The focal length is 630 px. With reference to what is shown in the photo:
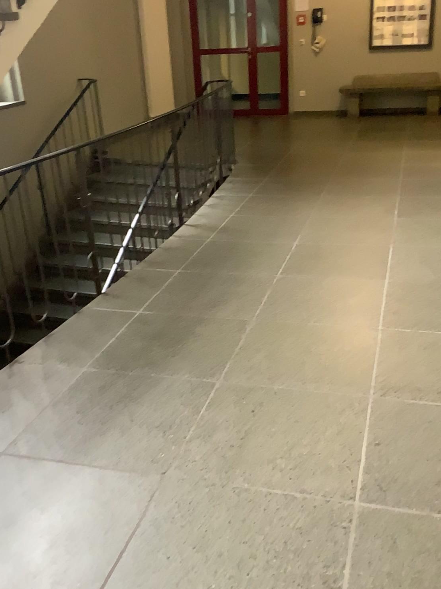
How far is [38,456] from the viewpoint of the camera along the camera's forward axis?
2.49m

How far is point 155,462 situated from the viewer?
2422mm

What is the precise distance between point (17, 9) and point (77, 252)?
1741 millimetres

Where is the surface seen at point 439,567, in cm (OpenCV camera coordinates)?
(65, 80, 185)

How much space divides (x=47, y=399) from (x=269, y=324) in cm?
122

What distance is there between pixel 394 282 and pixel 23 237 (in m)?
2.19

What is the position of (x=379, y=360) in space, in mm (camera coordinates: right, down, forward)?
(761, 315, 3009)

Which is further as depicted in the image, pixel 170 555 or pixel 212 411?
pixel 212 411

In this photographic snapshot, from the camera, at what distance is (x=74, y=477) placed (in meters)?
2.36

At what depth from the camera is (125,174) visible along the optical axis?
421 cm

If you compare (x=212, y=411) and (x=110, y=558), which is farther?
(x=212, y=411)

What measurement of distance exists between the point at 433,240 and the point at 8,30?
3.24m

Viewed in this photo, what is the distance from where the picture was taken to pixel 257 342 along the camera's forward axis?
10.7ft

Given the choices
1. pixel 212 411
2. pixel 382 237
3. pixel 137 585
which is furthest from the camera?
pixel 382 237

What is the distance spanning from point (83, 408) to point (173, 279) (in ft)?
4.94

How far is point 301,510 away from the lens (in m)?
2.11

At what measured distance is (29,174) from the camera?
3.37 metres

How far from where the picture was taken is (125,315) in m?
3.66

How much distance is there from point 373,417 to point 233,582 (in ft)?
3.26

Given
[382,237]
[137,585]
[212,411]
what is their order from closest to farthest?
[137,585]
[212,411]
[382,237]

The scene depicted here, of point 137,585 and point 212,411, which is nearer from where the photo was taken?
point 137,585

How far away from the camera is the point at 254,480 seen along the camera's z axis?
228 centimetres

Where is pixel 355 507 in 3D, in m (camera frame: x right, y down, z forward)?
(0.45, 0.71, 2.11)
